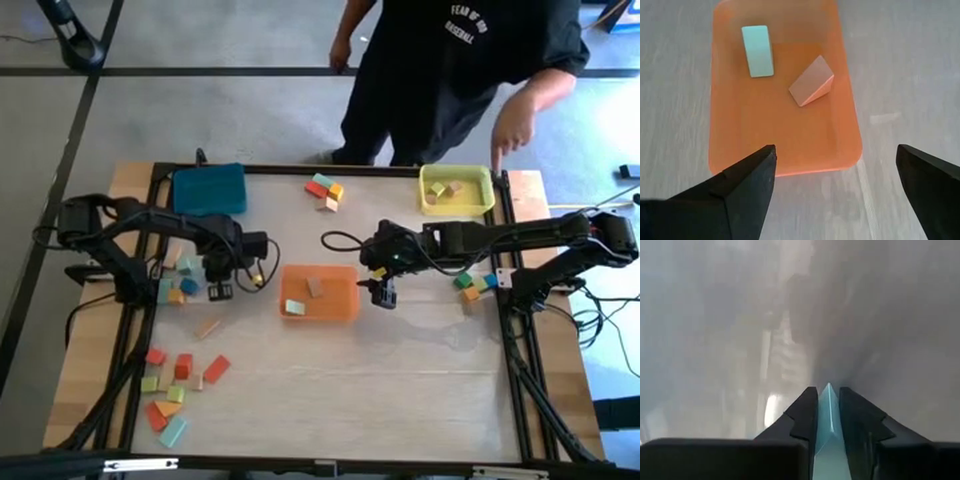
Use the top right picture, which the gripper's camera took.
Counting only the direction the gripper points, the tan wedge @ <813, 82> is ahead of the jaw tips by 14.8 cm.
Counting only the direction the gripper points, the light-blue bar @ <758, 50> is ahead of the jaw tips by 16.8 cm.
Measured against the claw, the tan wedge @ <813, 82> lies left.
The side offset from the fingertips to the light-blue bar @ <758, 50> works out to 7.5 cm left.
